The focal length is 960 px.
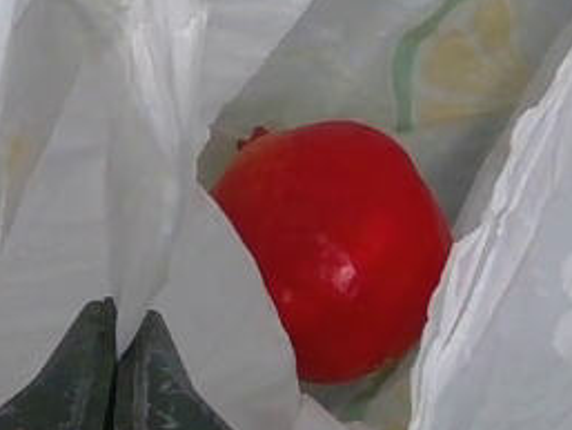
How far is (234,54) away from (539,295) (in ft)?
0.389

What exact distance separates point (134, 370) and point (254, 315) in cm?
13.5

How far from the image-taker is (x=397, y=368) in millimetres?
280

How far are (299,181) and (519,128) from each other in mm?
58

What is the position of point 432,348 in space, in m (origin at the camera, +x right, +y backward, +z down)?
(0.032, -0.220, 0.030)

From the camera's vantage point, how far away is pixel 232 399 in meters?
0.237

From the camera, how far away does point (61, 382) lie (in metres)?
0.105

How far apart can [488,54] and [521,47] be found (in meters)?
0.011

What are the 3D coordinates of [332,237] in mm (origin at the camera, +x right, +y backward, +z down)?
(11, -258, 6)

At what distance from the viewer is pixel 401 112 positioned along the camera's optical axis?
0.333 m

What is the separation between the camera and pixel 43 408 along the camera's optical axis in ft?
0.318

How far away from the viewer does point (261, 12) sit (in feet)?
0.492

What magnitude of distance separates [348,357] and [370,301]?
0.018m

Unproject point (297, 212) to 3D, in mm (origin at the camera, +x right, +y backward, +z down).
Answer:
(2, -261, -1)

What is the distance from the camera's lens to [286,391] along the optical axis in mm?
252

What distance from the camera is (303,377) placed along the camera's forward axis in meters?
0.269

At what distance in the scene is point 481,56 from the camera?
1.103 ft
